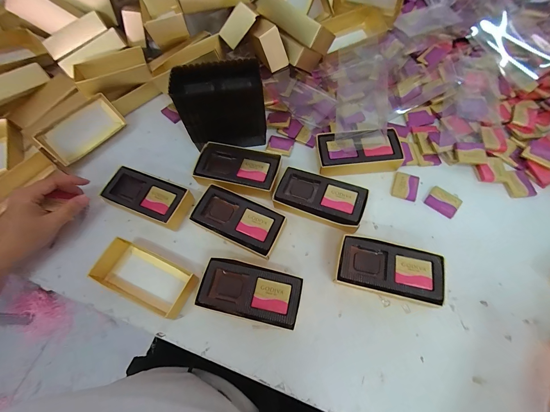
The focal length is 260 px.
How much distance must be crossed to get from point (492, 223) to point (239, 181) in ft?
1.11

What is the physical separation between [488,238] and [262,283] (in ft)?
0.97

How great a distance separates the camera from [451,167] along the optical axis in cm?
37.6

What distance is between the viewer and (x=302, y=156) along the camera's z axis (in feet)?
1.33

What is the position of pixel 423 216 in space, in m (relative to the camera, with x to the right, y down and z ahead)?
(0.200, 0.015, 0.353)

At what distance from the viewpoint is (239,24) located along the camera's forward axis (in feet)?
1.28

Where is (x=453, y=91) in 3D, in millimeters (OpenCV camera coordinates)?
(281, -180, 412)

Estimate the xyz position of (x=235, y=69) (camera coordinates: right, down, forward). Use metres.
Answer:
(-0.054, -0.184, 0.351)

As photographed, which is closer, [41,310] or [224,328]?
[224,328]

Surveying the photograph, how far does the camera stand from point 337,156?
1.204ft

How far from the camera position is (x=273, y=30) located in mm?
372

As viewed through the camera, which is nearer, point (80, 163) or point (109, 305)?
point (109, 305)

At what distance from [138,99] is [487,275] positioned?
0.58 metres

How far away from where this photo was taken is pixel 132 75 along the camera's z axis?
43.5 centimetres

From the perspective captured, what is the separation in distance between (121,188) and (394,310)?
1.268 ft

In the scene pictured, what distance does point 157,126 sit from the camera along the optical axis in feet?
1.47

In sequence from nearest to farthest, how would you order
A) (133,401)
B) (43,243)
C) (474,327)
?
(133,401), (474,327), (43,243)

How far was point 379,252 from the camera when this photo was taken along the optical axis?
1.003 ft

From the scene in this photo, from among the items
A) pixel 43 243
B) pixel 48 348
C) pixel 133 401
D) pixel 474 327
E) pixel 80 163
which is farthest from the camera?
pixel 48 348

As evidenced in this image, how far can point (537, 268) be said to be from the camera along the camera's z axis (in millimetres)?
317

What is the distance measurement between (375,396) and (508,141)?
393mm

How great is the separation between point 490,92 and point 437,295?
34.0 cm

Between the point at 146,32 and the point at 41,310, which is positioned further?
the point at 41,310
